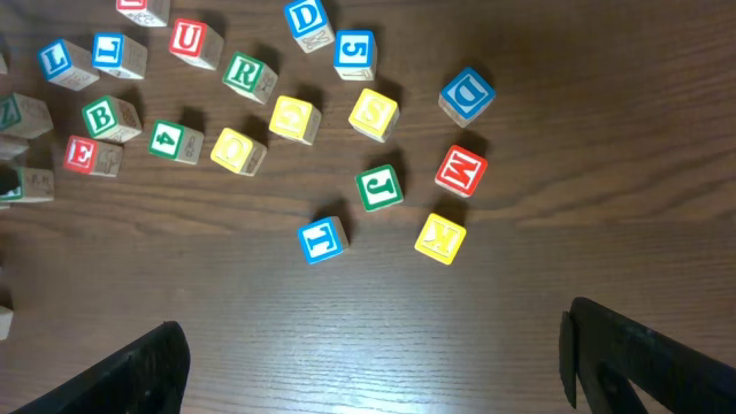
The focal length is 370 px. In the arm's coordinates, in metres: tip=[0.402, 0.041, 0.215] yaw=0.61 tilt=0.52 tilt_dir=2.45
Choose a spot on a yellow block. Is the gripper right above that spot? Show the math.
Yellow block: at (443, 235)
Where the gripper would land: (404, 265)
Offset right in the picture ~ 0.031 m
Offset up in the picture ~ 0.026 m
Picture right, in the arm's axes = (cos(yaw), sin(yaw)) = (cos(0.61), sin(0.61)) = (0.820, 0.573)
Picture up, in the arm's axes = (-sin(yaw), cos(yaw)) = (-0.573, 0.820)
Move = offset right * picture right + offset up * picture up = 0.031 * (0.820, 0.573) + 0.026 * (-0.573, 0.820) = (0.011, 0.039) m
New position = tip + move = (0.402, 0.041) + (0.011, 0.039) = (0.413, 0.080) m
Length of the move = sqrt(0.011**2 + 0.039**2) = 0.041 m
Lined up (within 0.02 m)? 0.041 >= 0.02, so no
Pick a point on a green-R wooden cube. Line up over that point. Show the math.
Green-R wooden cube: at (251, 79)
Where the gripper would land: (404, 265)
Offset right in the picture ~ -0.125 m
Offset up in the picture ~ 0.152 m
Picture right, in the arm's axes = (cos(yaw), sin(yaw)) = (cos(0.61), sin(0.61)) = (0.820, 0.573)
Picture up, in the arm's axes = (-sin(yaw), cos(yaw)) = (-0.573, 0.820)
Move = offset right * picture right + offset up * picture up = -0.125 * (0.820, 0.573) + 0.152 * (-0.573, 0.820) = (-0.190, 0.053) m
New position = tip + move = (0.402, 0.041) + (-0.190, 0.053) = (0.212, 0.094) m
Length of the move = sqrt((-0.190)**2 + 0.053**2) = 0.197 m
Lined up before moving (within 0.02 m)? 0.197 >= 0.02, so no
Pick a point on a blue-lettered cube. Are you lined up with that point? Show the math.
Blue-lettered cube: at (119, 52)
Where the gripper would land: (404, 265)
Offset right in the picture ~ -0.249 m
Offset up in the picture ~ 0.184 m
Picture right, in the arm's axes = (cos(yaw), sin(yaw)) = (cos(0.61), sin(0.61)) = (0.820, 0.573)
Picture up, in the arm's axes = (-sin(yaw), cos(yaw)) = (-0.573, 0.820)
Move = offset right * picture right + offset up * picture up = -0.249 * (0.820, 0.573) + 0.184 * (-0.573, 0.820) = (-0.310, 0.008) m
New position = tip + move = (0.402, 0.041) + (-0.310, 0.008) = (0.092, 0.049) m
Length of the move = sqrt((-0.310)**2 + 0.008**2) = 0.310 m
Lined up (within 0.02 m)? 0.310 >= 0.02, so no
